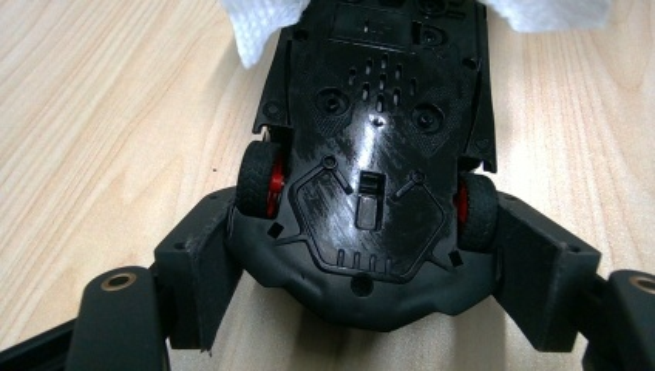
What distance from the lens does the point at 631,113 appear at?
11.9 centimetres

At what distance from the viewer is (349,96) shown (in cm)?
8.8

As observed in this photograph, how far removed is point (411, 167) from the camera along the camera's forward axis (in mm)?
81

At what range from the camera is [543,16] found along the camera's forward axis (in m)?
0.110

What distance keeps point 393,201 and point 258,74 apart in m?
0.102

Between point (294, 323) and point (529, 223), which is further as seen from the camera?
point (294, 323)

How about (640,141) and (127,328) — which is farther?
(640,141)

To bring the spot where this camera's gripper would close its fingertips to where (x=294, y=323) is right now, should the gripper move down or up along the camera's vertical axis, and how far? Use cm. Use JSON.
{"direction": "down", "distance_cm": 3.4}

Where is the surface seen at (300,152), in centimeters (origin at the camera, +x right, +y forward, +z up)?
(-0.7, 8.3, 0.8)

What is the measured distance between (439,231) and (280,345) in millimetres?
59

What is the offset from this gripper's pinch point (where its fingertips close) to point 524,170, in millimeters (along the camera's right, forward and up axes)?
(58, 1, 13)

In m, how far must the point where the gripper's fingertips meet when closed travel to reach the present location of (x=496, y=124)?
0.062

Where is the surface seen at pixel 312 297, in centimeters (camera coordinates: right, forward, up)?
(-0.3, 7.2, -2.4)

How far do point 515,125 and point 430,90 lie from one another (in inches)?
2.13

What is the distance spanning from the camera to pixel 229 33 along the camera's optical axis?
0.549 ft

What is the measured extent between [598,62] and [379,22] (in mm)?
98

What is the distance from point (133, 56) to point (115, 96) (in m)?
0.026

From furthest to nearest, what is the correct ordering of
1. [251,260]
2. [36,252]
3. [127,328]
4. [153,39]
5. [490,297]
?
[153,39] → [36,252] → [490,297] → [251,260] → [127,328]

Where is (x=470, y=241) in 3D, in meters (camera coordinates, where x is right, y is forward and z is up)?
(0.034, 0.079, -0.013)

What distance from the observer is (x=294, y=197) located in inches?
3.13

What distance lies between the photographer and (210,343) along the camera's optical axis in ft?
0.240

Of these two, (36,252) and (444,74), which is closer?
(444,74)

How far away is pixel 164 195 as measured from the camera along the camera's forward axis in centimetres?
12.9

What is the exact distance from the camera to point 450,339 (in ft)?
0.310

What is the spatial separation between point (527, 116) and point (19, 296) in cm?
19.4

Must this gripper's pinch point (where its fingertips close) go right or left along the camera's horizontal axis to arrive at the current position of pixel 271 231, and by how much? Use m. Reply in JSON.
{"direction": "left", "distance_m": 0.023}

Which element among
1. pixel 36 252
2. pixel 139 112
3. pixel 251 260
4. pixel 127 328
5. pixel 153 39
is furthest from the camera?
pixel 153 39
